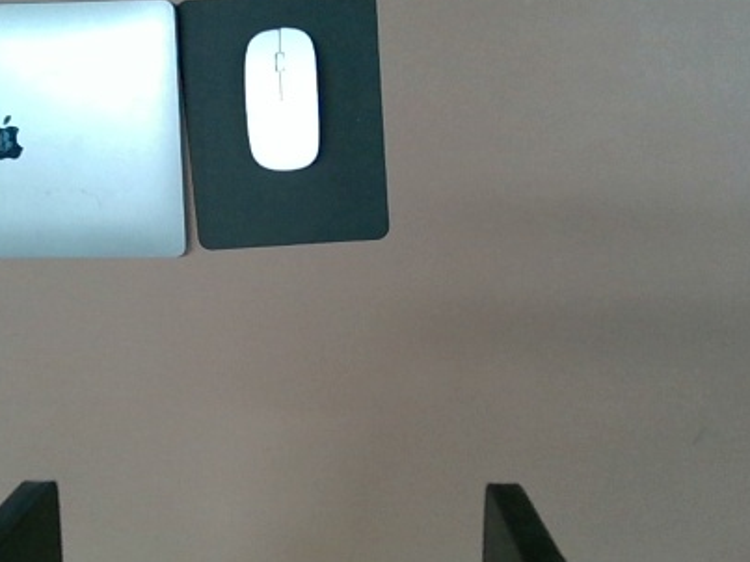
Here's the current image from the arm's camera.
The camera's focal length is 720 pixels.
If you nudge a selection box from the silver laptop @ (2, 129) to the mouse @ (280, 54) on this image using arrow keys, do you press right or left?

right

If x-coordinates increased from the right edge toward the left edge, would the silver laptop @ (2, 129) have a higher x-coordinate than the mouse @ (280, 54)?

yes

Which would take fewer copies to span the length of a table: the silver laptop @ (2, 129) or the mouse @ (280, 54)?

the silver laptop

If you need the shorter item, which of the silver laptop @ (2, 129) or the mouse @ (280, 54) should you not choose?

the silver laptop

